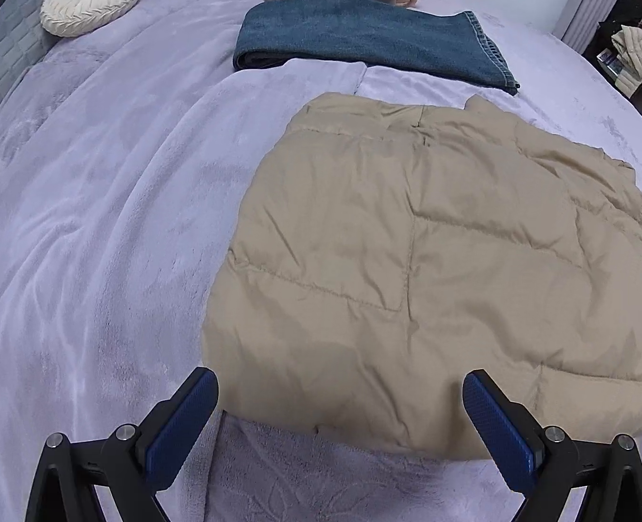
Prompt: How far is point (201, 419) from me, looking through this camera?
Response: Its depth is about 9.2 centimetres.

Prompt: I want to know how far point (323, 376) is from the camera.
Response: 13.8 centimetres or so.

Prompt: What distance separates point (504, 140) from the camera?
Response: The depth is 21.2 centimetres.

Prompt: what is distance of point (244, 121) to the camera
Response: Its depth is about 26.6 centimetres.

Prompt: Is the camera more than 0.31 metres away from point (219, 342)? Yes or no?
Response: No

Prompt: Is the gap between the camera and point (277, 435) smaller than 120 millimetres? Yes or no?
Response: No

